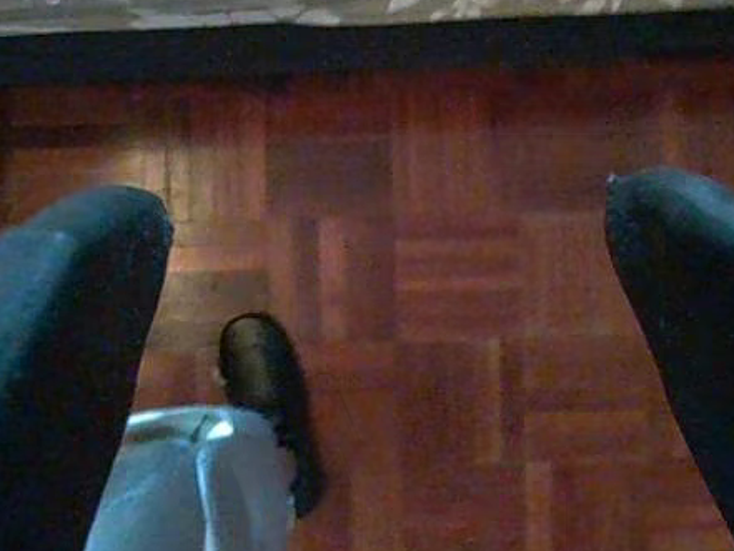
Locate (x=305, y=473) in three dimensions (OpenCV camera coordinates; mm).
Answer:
(-61, 196, 675)

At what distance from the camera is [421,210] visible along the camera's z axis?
671mm

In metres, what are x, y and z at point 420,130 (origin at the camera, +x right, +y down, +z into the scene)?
(0.053, -0.145, 0.662)

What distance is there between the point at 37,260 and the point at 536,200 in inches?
25.13

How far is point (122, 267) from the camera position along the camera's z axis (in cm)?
8.4

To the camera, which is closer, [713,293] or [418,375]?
[713,293]

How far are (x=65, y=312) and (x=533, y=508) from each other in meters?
0.695

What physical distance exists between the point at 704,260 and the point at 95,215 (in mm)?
71

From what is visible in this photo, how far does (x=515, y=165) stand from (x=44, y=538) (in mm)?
640

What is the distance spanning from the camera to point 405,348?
68.2cm

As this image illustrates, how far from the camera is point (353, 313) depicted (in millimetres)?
681

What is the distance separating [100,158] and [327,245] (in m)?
0.239

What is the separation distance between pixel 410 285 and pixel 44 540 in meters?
0.614

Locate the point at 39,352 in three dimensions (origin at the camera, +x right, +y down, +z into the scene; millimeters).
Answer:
(-31, 7, 65)

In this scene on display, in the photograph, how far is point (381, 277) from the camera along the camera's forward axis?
67.8 cm

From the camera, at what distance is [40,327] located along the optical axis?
0.214 feet

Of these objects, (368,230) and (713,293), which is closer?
(713,293)

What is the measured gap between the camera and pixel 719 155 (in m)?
0.670

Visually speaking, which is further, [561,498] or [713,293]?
[561,498]

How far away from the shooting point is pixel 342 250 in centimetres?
67.7

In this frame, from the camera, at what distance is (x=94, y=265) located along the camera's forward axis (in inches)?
2.98
